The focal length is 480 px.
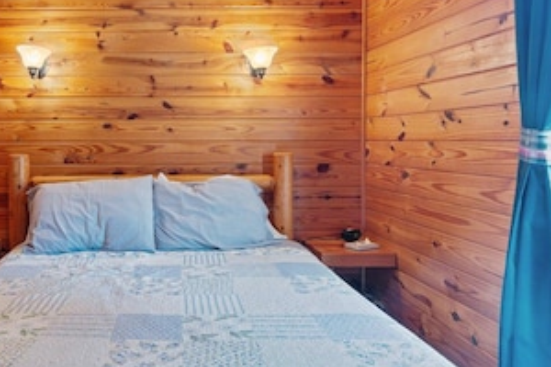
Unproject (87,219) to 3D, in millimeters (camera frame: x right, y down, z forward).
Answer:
(-939, 183, 2251)

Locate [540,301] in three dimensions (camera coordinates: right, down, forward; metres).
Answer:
(0.71, 0.32, 1.64)

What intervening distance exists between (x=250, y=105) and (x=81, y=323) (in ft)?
5.61

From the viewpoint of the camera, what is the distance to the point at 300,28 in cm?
282

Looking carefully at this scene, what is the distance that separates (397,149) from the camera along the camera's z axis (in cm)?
264

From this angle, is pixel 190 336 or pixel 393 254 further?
pixel 393 254

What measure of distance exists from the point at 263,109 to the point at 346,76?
519 mm

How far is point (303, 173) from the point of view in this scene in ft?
9.53

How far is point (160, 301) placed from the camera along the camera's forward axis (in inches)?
64.3

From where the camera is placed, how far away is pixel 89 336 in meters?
1.30

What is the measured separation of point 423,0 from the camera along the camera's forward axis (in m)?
2.34

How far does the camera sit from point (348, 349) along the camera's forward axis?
138cm

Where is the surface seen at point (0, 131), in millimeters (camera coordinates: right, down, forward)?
(-1583, -293, 2454)

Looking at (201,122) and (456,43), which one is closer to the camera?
(456,43)

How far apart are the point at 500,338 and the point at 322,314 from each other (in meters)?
0.55

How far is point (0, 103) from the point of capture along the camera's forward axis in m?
2.44

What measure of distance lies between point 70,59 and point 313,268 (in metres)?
1.70

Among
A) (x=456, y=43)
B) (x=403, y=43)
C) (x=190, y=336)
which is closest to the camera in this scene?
(x=190, y=336)

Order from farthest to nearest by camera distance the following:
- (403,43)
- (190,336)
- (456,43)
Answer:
(403,43) → (456,43) → (190,336)

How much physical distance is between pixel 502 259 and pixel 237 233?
1081 millimetres

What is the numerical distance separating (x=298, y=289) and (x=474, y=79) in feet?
3.40

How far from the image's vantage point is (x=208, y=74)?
270 cm

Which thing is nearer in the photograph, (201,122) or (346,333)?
(346,333)
